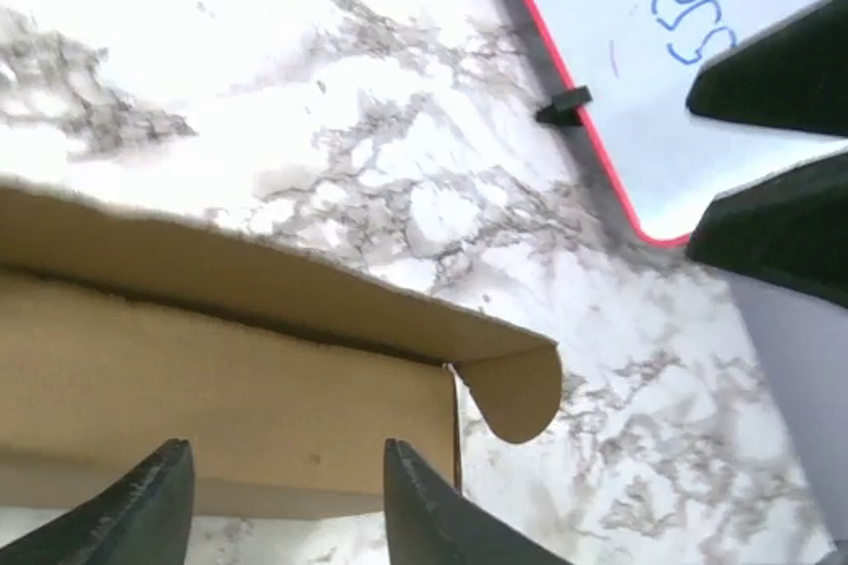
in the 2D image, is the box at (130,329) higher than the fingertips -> Yes.
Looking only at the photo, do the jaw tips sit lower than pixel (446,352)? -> Yes.
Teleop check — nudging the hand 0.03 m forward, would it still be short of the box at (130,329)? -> yes
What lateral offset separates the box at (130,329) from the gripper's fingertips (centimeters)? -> 4.6 cm left to line up with the box at (130,329).
